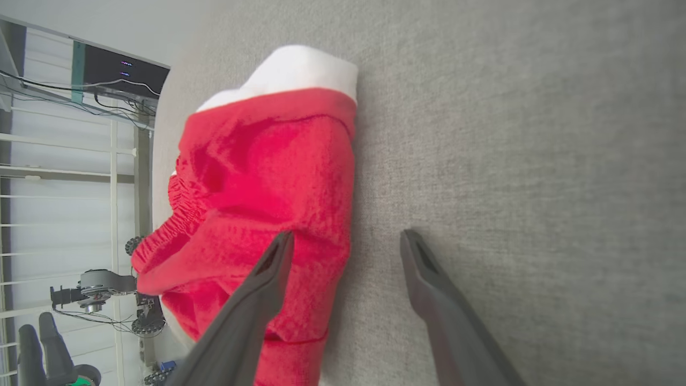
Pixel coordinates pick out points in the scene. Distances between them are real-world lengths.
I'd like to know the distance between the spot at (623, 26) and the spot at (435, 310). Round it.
around 0.09 m
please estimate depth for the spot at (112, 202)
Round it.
around 1.60 m
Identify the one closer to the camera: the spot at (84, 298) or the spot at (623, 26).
the spot at (623, 26)
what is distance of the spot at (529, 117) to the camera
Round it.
around 0.08 m
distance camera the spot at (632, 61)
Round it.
around 0.06 m
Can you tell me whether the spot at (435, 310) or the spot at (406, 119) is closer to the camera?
the spot at (435, 310)
